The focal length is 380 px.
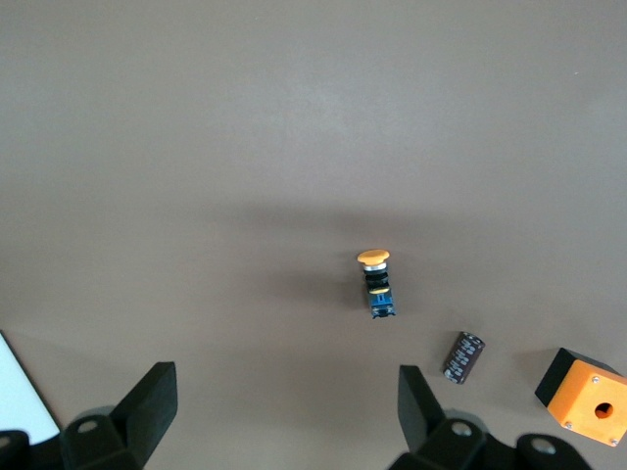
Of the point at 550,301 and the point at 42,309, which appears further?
the point at 42,309

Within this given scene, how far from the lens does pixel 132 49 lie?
0.448 m

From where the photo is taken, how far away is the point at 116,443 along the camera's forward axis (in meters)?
0.103

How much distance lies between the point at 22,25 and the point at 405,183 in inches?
19.53

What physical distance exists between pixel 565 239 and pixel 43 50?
2.223 ft

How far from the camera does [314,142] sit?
45.8cm

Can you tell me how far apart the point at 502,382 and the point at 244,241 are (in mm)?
394

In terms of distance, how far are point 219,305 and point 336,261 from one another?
168 mm

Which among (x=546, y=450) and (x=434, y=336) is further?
(x=434, y=336)

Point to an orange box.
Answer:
[589, 396]

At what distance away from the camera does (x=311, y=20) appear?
16.93 inches

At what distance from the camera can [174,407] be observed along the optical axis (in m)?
0.153

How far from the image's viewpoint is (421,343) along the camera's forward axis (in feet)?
1.652

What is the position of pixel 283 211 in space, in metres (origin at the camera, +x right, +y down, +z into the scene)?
(-0.041, -0.031, 0.478)

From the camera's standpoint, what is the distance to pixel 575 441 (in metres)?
0.521

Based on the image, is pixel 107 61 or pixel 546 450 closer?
pixel 546 450

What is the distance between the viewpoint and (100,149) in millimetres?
475

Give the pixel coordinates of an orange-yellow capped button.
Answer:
(377, 284)

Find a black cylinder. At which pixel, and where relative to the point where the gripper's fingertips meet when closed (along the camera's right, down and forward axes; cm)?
[465, 353], offset (20.0, 8.9, 31.2)

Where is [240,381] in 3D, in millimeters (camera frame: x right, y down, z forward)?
(-106, 204, 531)
